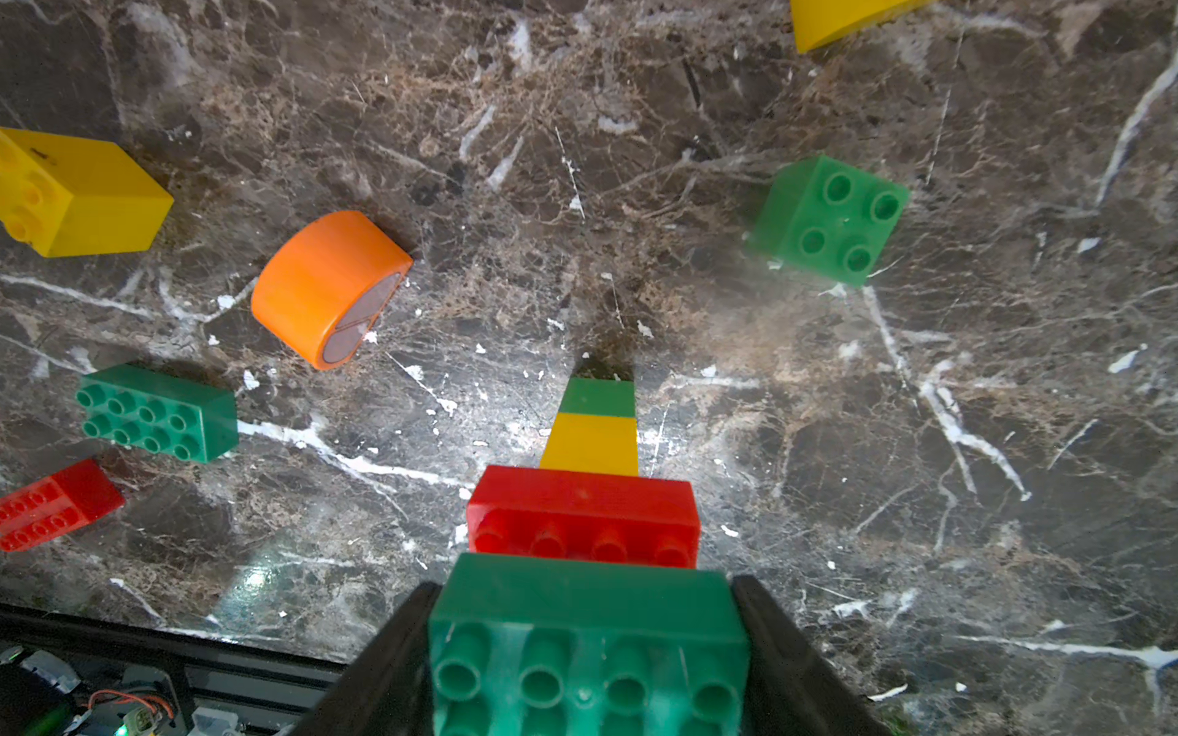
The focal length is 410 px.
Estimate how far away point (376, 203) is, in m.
0.184
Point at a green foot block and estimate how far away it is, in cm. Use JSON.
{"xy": [597, 396], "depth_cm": 18.2}
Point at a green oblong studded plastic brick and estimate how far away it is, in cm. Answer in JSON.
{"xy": [586, 638], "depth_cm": 7.8}
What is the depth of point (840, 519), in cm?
21.2
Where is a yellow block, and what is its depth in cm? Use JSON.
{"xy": [589, 443], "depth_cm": 14.9}
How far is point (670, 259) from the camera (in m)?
0.181
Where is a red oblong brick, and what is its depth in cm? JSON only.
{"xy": [583, 509], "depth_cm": 11.2}
